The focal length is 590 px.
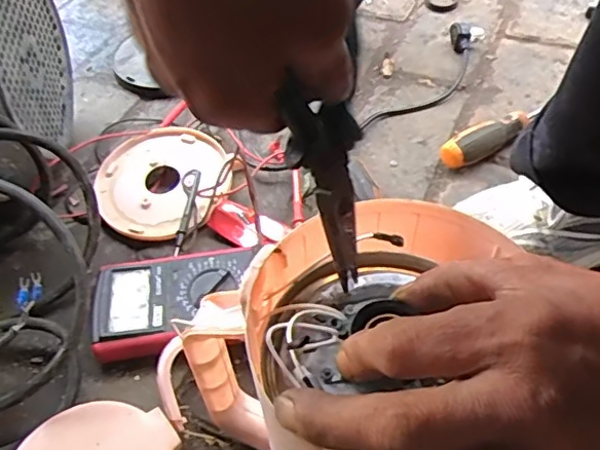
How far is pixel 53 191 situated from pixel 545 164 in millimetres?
509

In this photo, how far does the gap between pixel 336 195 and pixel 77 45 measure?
715 mm

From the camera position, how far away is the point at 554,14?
0.824m

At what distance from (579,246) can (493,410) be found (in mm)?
332

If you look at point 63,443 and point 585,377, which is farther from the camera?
point 63,443

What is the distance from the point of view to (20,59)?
0.556 meters

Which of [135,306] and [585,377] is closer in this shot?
[585,377]

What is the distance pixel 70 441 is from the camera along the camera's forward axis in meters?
0.434

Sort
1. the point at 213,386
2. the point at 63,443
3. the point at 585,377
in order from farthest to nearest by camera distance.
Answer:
the point at 63,443 > the point at 213,386 > the point at 585,377

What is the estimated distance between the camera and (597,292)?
0.223 meters

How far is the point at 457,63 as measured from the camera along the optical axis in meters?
0.764

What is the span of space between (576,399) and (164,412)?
12.48 inches

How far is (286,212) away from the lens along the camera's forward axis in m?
0.593

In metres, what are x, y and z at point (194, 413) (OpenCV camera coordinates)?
(-0.085, 0.152, 0.471)

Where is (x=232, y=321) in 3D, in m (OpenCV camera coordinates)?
(-0.037, 0.053, 0.325)

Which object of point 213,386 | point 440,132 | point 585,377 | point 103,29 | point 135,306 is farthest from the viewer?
point 103,29

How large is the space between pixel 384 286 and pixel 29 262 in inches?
16.17

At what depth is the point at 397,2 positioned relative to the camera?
2.838ft

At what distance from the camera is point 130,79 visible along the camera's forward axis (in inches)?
29.96

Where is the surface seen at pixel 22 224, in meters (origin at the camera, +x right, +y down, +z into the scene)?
(-0.287, -0.001, 0.603)

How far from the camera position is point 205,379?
0.384 meters

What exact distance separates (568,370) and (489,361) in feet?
0.084

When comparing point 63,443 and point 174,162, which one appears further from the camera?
point 174,162
